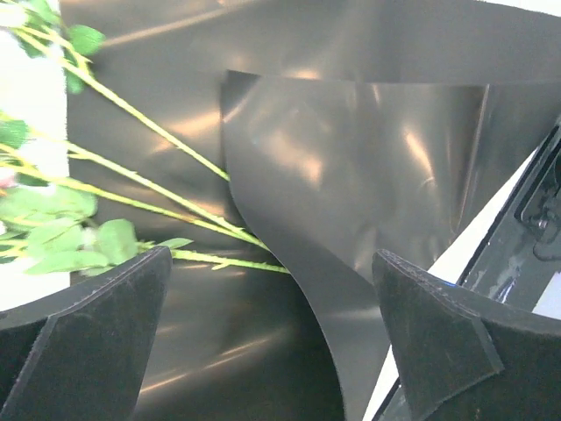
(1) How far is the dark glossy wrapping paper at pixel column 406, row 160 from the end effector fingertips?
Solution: Approx. 10.6 inches
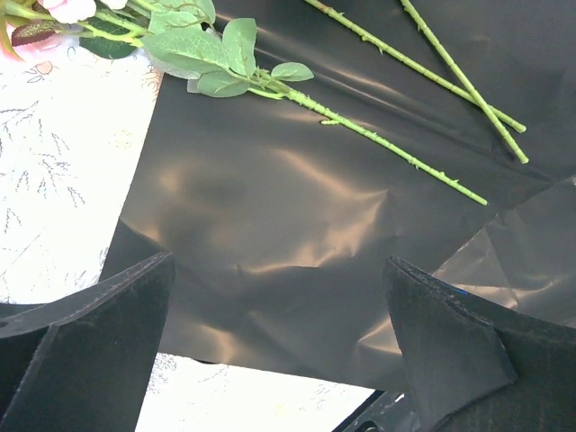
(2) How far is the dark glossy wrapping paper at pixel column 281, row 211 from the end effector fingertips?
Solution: Approx. 6.1 inches
